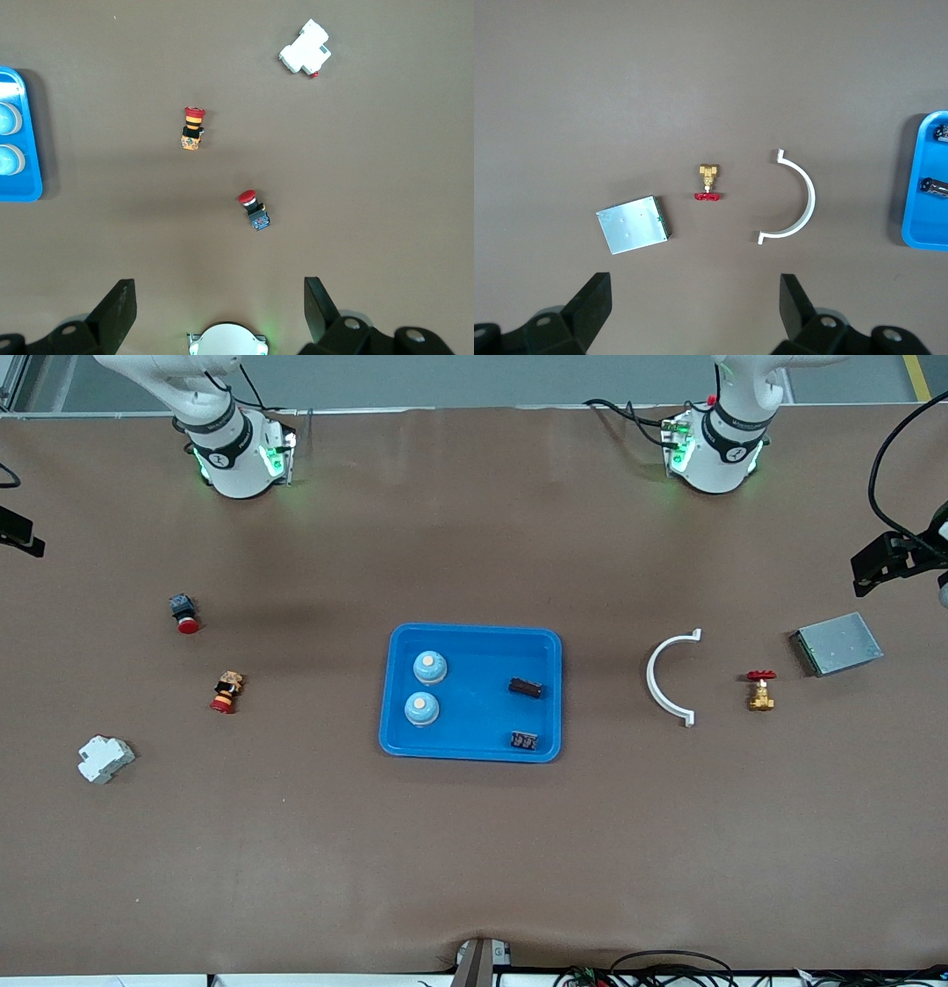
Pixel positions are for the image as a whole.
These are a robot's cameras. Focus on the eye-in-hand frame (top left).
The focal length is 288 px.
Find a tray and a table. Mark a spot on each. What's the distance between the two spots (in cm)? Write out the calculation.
Tray: at (22, 193), depth ≈ 59.3 cm
Table: at (215, 292), depth ≈ 66.1 cm
Offset in the image plane ≈ 46.1 cm
Depth offset = 66.1 − 59.3 = 6.8 cm
Straight-line distance = √(offset in the image plane² + depth offset²) = √(46.1² + 6.8²) = 46.6 cm
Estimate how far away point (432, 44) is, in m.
0.500
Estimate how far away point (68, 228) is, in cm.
63.4
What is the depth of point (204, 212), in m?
0.608
